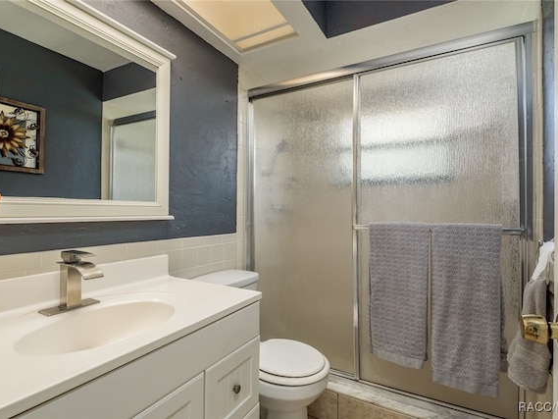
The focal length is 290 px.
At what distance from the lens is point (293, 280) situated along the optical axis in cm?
190

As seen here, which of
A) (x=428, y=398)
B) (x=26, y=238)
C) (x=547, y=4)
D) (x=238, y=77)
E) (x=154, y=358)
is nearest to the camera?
(x=154, y=358)

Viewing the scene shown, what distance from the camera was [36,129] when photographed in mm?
984

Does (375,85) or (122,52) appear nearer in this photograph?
(122,52)

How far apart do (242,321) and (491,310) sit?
1.12 m

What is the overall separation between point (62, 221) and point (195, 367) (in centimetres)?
70

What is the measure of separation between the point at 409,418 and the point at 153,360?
53.8 inches

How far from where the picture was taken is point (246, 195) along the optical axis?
2044 mm

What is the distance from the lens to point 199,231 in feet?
5.38

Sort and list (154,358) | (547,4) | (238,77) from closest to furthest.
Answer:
(154,358) < (547,4) < (238,77)

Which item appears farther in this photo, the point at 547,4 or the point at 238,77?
the point at 238,77

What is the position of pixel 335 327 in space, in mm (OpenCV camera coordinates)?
(350, 723, 1768)

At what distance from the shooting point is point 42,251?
3.25 ft

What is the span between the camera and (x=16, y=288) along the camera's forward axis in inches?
35.1

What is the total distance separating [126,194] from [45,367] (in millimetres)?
803

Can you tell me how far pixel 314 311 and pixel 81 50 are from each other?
177 cm

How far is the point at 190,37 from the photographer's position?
1.57 m

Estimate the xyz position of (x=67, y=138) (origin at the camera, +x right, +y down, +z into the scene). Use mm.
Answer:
(-790, -264, 1068)

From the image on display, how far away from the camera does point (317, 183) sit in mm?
1829

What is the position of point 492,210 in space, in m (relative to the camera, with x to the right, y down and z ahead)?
(1.02, 0.00, 1.38)

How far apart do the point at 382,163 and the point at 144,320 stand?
4.56 feet

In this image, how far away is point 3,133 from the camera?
904 millimetres

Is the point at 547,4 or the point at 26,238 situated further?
the point at 547,4
